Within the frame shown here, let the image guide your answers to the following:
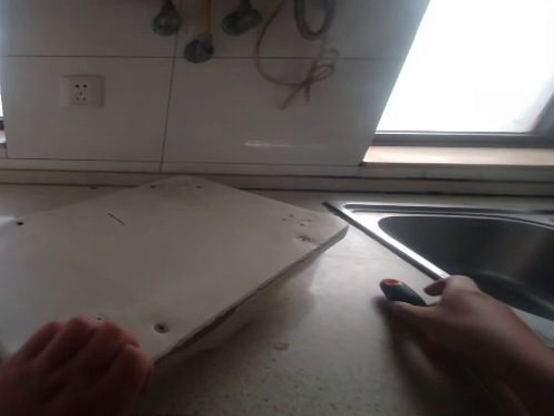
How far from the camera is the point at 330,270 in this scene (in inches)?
25.18

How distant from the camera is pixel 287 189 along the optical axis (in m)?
0.958

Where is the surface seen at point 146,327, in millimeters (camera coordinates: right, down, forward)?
(-99, 131, 292)

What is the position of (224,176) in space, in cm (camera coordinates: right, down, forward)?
(-10.8, -9.2, 86.5)

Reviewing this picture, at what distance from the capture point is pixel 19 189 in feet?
2.146

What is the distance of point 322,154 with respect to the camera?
3.046 ft

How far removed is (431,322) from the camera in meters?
0.501

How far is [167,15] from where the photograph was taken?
1.846 ft

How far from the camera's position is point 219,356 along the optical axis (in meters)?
0.403

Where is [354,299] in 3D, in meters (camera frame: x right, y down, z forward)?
(0.083, 0.153, 0.591)

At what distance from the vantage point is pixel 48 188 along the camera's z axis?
0.696m

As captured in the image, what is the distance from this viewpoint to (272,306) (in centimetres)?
51.2
